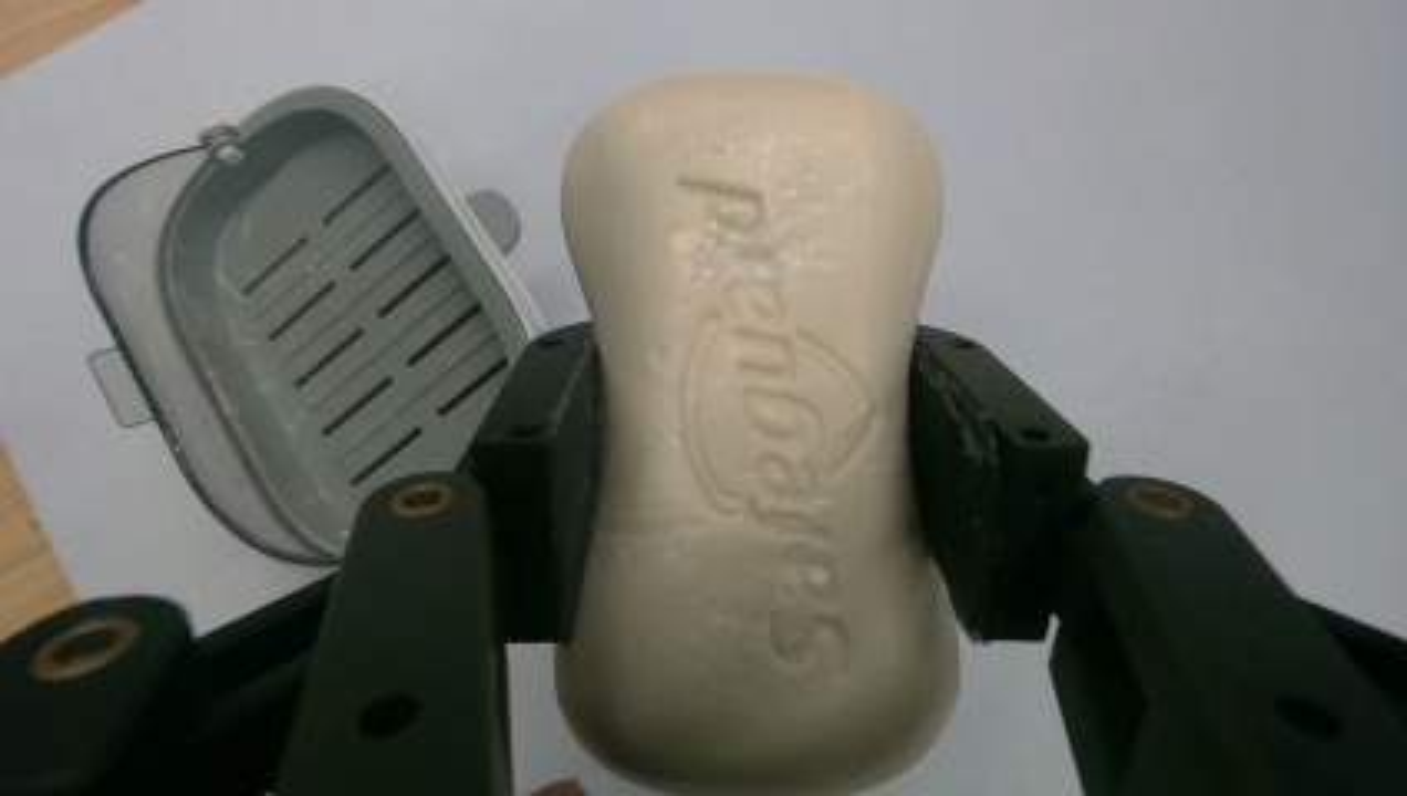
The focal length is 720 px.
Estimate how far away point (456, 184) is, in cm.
23.7
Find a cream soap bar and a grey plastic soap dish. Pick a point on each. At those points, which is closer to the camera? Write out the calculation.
Cream soap bar: at (758, 658), depth: about 7.6 cm
Grey plastic soap dish: at (313, 306), depth: about 19.7 cm
Comparison: 7.6 < 19.7
Closer: cream soap bar
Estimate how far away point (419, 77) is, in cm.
24.6
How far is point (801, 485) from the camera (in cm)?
7.9
